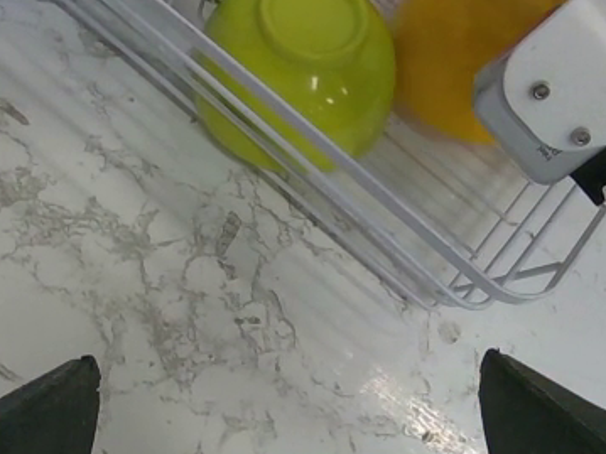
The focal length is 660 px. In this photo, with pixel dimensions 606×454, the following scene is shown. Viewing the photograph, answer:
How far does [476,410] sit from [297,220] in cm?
14.4

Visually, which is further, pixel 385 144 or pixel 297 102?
pixel 385 144

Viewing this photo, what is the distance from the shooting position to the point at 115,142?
37.4 cm

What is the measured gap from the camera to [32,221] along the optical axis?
35.0 centimetres

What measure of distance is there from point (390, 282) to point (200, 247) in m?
0.11

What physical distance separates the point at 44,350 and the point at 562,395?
10.98 inches

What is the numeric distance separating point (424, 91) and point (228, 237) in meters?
0.13

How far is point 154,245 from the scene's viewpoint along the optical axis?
1.171 ft

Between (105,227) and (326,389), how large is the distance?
0.481 ft

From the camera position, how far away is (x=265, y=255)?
0.36 metres

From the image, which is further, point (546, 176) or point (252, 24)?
point (252, 24)

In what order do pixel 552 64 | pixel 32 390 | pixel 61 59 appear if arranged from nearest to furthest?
pixel 32 390 < pixel 552 64 < pixel 61 59

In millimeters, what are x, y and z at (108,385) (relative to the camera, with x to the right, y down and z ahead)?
(-98, 80, 327)

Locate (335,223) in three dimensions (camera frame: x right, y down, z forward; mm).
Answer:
(18, -1, 379)

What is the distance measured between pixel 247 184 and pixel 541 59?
20.4 centimetres

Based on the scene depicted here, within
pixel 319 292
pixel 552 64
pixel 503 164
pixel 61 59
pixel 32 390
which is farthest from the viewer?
pixel 503 164

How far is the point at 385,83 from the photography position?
344 mm

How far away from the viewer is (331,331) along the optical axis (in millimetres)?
356

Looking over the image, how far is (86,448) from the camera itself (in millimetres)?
137

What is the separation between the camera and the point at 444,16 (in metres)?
0.35

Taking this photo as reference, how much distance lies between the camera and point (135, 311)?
34.2cm

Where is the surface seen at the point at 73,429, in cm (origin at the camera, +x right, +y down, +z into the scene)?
(-4.6, 4.0, 12.8)

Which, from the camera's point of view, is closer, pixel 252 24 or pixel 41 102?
pixel 252 24
